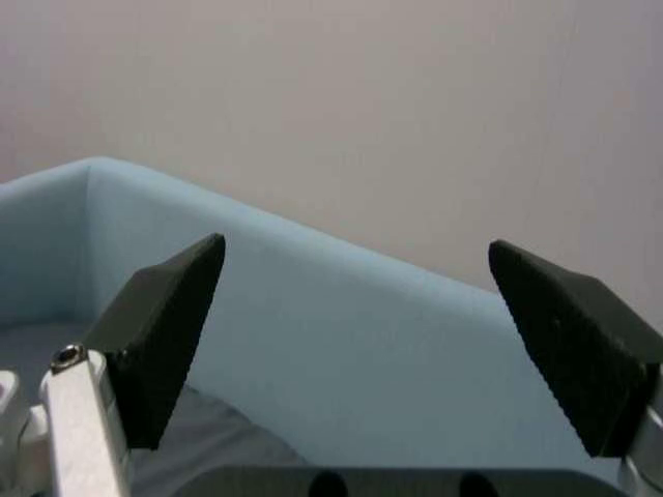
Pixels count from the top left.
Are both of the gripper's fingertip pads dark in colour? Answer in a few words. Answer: Yes, both are dark.
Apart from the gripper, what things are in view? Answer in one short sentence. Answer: There is a light blue padded panel with a corner, some grey cloth and a plain pale wall.
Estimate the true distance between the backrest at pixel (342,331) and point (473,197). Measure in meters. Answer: 0.216
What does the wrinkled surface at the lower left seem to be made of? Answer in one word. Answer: Fabric
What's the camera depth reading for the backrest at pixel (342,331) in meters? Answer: 0.385
